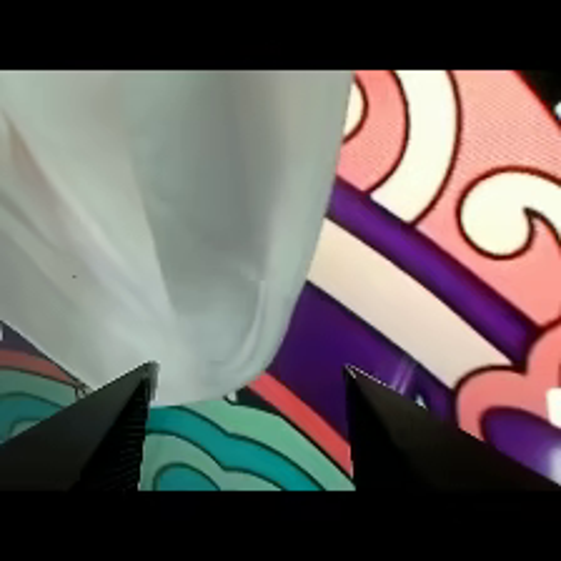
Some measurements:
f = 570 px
the depth at the spot at (447,126) (metres)? Format: JSON
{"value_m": 0.137}
Tell me the distance from the camera to the spot at (354,361). (in metres) Format: JSON
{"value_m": 0.179}
distance camera the spot at (469,88)
(in metres) Format: JSON
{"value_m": 0.132}
Give the depth of the spot at (474,136) relative to the camera. (in metres) Format: JSON
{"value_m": 0.135}
From the spot at (447,126), how far is the spot at (544,416) (metres)? Format: JSON
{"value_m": 0.083}
How far does the spot at (544,416) lie from the point of view of this shot (metres)? Format: JSON
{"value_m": 0.157}
